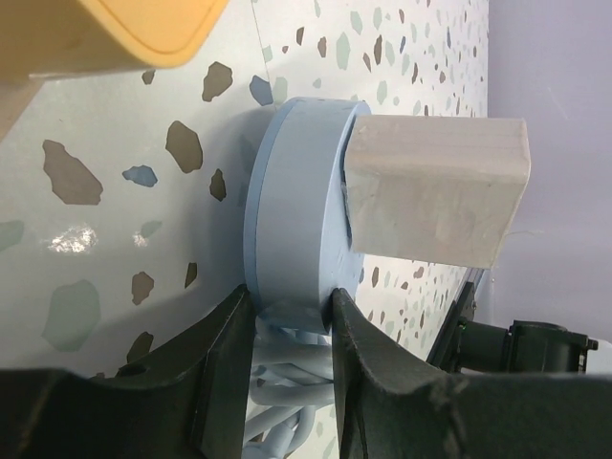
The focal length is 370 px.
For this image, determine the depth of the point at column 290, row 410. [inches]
7.5 in
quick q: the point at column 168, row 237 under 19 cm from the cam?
yes
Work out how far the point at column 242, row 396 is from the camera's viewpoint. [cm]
11.8 cm
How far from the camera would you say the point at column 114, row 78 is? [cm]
11.2 cm
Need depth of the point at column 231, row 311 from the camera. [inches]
4.5 in
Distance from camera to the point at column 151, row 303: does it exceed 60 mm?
yes
